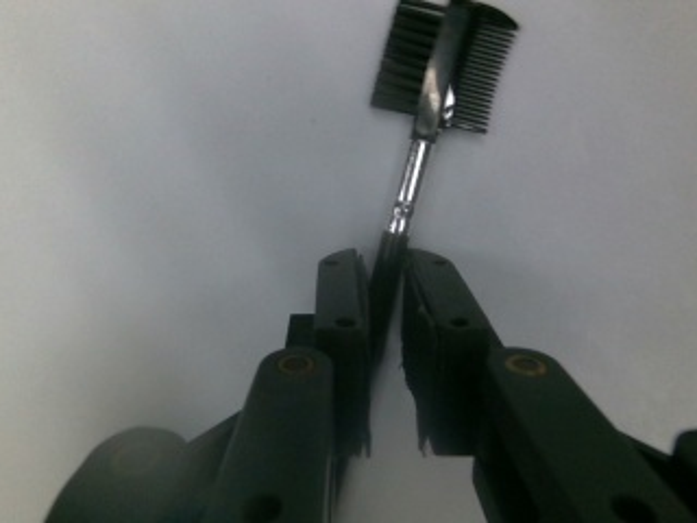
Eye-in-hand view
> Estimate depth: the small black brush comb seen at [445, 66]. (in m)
Approximately 0.10 m.
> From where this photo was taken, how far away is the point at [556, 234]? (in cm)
10 cm, roughly.
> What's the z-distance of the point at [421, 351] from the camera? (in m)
I'd estimate 0.08 m.
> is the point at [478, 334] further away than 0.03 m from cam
yep
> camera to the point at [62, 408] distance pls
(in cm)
Maybe 12 cm.
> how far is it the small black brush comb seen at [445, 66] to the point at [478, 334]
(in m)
They're about 0.06 m apart.
